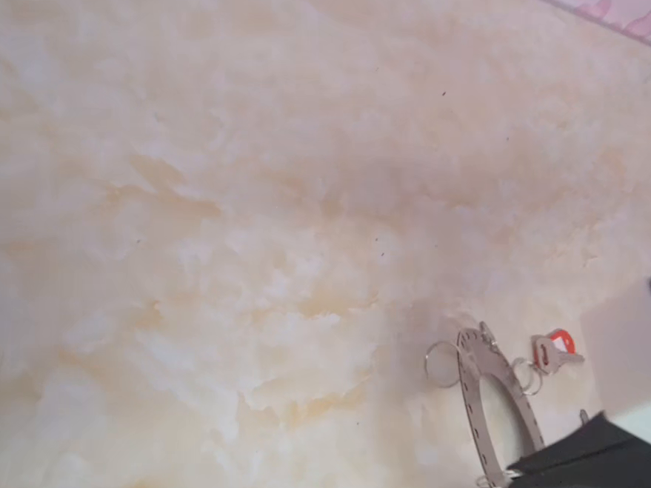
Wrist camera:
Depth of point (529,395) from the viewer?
I'd say 328mm.
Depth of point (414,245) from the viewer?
I'd say 332mm.
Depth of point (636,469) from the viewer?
I'd say 159mm.
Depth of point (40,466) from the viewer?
I'd say 198mm.
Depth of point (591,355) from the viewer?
I'd say 120mm.
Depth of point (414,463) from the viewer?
I'd say 268mm.
